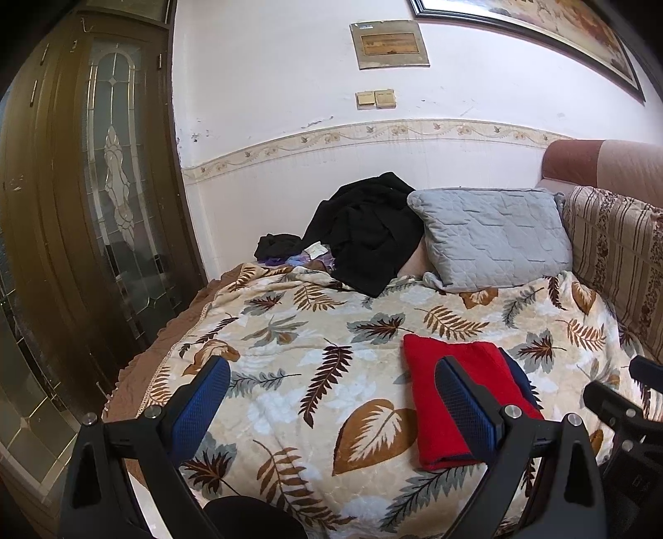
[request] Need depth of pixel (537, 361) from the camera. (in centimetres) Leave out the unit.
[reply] 37.3
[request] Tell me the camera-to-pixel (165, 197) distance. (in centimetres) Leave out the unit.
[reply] 102.2
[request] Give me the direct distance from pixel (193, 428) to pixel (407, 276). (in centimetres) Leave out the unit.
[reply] 80.8
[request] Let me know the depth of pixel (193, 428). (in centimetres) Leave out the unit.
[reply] 7.5
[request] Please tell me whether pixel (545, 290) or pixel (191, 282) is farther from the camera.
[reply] pixel (191, 282)
